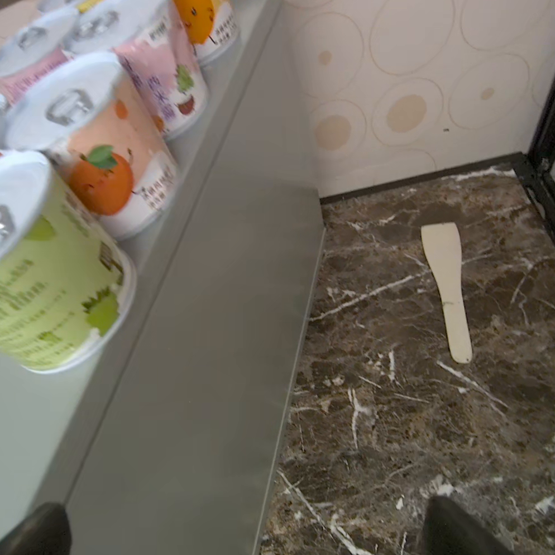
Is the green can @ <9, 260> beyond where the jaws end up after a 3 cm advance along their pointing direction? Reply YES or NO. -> YES
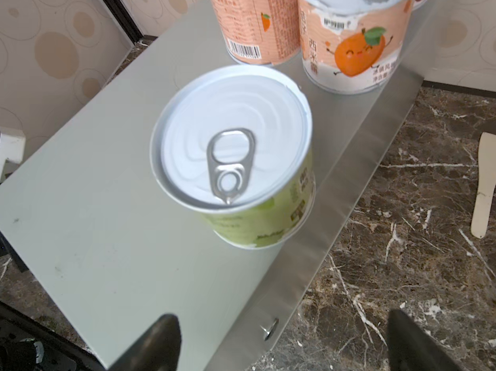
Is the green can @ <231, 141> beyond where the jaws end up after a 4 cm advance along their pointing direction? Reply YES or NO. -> YES
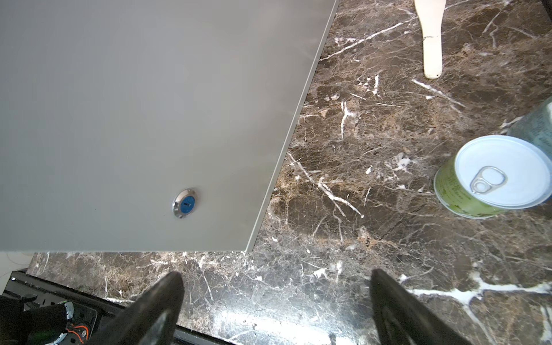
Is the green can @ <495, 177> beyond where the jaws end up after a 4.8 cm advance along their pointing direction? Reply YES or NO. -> YES
